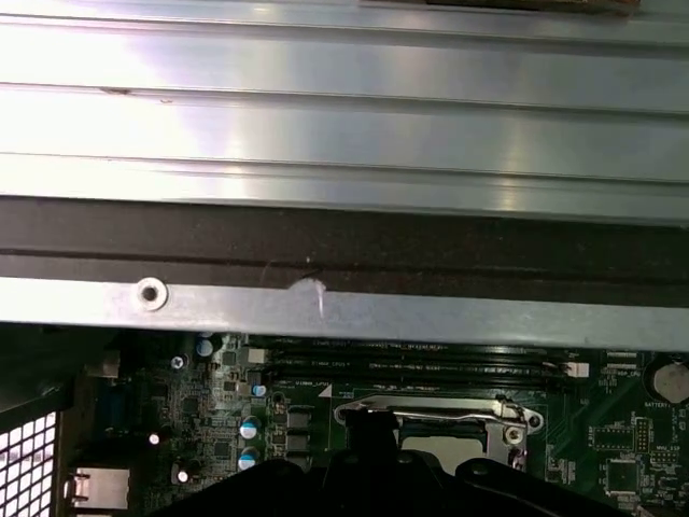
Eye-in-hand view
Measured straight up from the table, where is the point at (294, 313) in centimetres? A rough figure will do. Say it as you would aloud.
Eighteen centimetres

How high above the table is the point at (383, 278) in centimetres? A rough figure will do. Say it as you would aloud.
Eighteen centimetres

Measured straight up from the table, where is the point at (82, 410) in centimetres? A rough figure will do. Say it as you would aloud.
Six centimetres

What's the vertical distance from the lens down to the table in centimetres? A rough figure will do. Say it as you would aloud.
Twenty-four centimetres

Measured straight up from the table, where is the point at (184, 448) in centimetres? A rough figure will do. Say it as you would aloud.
Three centimetres

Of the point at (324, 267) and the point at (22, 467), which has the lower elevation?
The point at (22, 467)

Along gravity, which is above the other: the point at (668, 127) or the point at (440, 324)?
The point at (440, 324)

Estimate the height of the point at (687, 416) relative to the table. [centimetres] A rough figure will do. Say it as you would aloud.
Three centimetres

